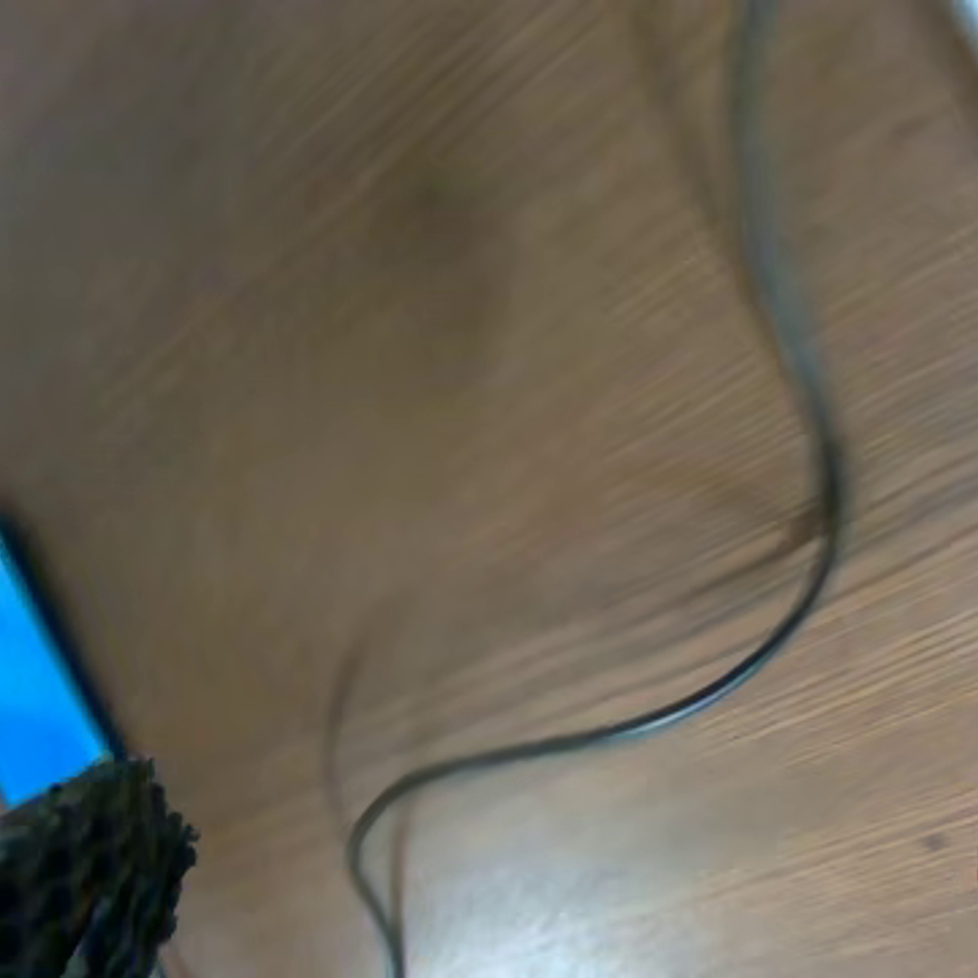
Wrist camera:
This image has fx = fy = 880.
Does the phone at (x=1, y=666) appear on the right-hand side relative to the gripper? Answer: No
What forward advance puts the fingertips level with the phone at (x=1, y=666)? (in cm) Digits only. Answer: 21.9
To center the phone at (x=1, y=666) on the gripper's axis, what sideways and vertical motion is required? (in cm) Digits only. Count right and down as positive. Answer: (-24.3, 14.3)
